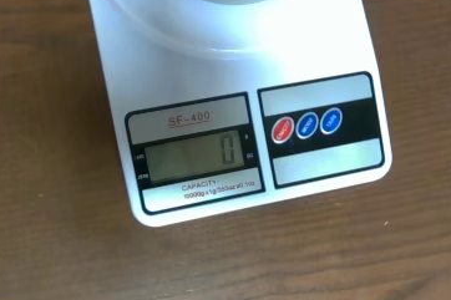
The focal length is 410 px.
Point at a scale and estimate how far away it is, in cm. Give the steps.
Pixel: (242, 81)
Edge pixels: (110, 101), (373, 50)
Span in the image = √((373 - 110)² + (101 - 50)²) = 268 px
Physical span ≈ 15.0 cm
Distance = focal length · physical span / span in the image = 410 · 15.0 / 268 = 22.9 cm
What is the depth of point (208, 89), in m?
0.217
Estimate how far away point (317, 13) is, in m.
0.222
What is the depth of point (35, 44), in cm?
23.1
